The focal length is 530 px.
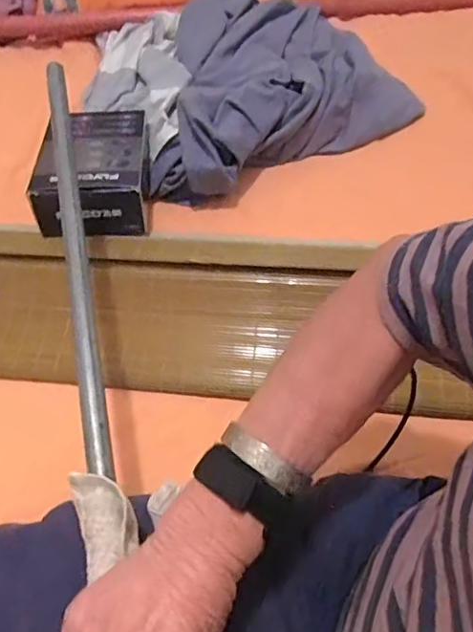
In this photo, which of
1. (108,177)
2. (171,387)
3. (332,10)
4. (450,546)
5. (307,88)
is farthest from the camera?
(332,10)

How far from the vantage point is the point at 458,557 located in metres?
0.252

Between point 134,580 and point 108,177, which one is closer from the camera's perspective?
point 134,580

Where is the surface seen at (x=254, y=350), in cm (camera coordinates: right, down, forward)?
(2.0, 3.9, 59.2)

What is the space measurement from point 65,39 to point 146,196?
0.444 metres

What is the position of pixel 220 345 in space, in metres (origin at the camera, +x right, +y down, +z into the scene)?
(-0.019, 0.034, 0.601)

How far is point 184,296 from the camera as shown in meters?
0.631

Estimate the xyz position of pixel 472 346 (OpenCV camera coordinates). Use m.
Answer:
(0.120, 0.016, 0.275)

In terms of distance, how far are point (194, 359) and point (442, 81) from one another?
624mm

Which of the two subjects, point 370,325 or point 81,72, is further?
point 81,72

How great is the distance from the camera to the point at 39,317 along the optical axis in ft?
2.081

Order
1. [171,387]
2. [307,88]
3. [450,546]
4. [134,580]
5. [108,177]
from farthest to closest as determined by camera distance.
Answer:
1. [307,88]
2. [108,177]
3. [171,387]
4. [134,580]
5. [450,546]

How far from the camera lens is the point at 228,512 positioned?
12.14 inches

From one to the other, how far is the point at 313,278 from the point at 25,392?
358 millimetres

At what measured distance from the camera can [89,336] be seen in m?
0.418

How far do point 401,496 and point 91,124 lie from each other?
0.629 meters

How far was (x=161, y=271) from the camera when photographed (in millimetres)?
644

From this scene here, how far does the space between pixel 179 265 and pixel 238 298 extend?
0.085 metres

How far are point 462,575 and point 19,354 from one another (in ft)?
1.708

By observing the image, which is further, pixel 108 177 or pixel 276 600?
pixel 108 177

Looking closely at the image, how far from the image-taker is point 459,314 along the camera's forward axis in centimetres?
27.9

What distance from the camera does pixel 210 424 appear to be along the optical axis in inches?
21.82

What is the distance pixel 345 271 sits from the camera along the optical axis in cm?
62.8
